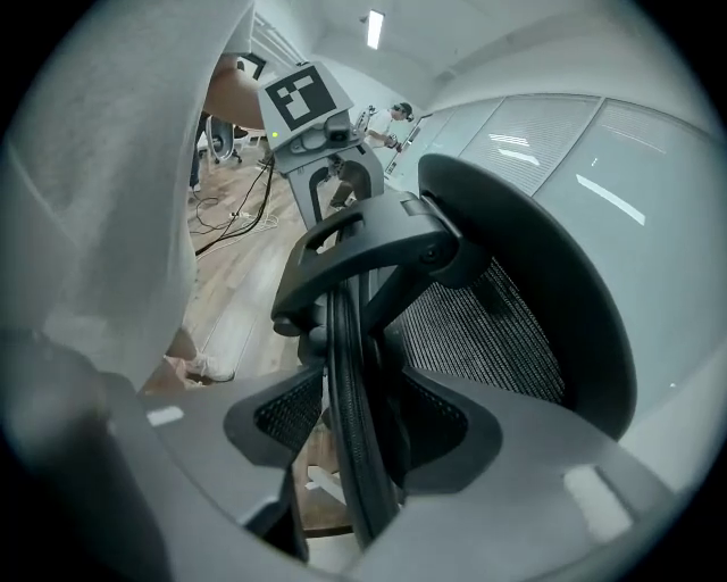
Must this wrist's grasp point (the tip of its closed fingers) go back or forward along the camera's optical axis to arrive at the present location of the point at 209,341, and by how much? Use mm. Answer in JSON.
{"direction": "forward", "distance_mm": 676}

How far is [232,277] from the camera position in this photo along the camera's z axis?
3.539 feet

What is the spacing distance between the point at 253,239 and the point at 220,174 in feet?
5.65

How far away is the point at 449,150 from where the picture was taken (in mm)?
1715

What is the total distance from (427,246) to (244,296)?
1.32 metres

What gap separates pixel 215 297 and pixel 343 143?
1264mm

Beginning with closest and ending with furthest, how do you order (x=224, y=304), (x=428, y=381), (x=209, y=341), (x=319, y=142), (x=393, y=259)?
(x=428, y=381), (x=393, y=259), (x=319, y=142), (x=209, y=341), (x=224, y=304)

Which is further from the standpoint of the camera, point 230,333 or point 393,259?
point 230,333

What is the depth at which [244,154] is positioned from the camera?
2.69 m

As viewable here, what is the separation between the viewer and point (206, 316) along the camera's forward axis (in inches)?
32.98

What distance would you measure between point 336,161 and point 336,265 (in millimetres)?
177

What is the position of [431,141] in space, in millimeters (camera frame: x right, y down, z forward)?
(1097, -2440, 2247)

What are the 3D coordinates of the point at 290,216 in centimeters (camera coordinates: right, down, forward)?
(-95.3, -89.9, 198.1)

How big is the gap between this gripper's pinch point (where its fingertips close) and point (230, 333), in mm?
1147

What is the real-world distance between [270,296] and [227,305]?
0.31 meters

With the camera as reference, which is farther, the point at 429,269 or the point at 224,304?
the point at 224,304

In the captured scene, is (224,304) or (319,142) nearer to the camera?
(319,142)

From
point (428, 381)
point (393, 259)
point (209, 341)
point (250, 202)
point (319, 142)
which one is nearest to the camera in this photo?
point (428, 381)

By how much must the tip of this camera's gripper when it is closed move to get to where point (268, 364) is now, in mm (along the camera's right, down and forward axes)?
(-560, 398, 772)

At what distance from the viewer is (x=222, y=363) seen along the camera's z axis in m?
0.76

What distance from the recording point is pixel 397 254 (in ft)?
0.29

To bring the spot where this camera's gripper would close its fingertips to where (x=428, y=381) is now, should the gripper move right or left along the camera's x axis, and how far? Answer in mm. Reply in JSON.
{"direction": "right", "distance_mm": 35}

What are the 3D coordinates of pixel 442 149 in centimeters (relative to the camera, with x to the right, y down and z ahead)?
(106.1, -190.2, 186.6)

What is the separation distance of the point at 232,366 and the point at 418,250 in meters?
1.15

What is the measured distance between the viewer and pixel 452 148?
1.66m

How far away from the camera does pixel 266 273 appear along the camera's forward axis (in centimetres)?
127.7

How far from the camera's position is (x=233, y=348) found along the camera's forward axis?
0.84 metres
